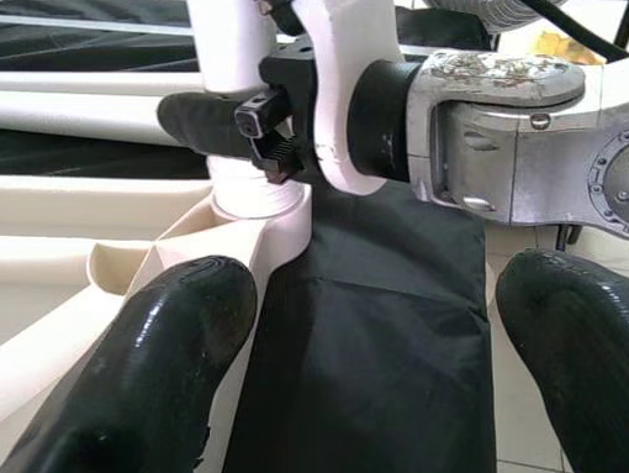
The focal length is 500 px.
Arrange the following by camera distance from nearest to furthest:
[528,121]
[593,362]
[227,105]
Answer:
1. [593,362]
2. [528,121]
3. [227,105]

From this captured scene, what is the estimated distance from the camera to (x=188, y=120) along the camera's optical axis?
23.4 cm

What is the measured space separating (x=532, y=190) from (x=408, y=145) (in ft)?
0.14

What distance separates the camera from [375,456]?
21.2 centimetres

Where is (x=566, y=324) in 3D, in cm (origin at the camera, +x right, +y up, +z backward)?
(3.9, -1.3, -7.5)

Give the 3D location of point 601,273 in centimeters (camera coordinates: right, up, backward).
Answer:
(4.5, -0.6, -7.6)

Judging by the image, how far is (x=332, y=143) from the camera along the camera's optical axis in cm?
17.7

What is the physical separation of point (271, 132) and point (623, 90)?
0.12 meters

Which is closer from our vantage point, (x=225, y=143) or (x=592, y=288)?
(x=592, y=288)

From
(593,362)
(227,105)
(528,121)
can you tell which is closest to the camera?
(593,362)

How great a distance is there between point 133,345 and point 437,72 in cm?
13.1

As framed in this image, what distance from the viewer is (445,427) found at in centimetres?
22.0

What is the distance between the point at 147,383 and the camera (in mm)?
63

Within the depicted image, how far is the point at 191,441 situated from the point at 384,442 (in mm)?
165

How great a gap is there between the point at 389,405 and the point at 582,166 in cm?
13.8

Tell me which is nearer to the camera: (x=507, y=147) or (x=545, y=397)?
(x=545, y=397)

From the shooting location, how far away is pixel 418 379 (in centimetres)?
24.1

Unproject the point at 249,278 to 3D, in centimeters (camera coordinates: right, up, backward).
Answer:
(-1.3, -0.9, -10.5)

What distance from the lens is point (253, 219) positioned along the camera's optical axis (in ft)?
0.93

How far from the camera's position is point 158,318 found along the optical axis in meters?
0.07

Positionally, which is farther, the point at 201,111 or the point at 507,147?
the point at 201,111

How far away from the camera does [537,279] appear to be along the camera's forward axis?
0.09m

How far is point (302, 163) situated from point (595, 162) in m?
0.10
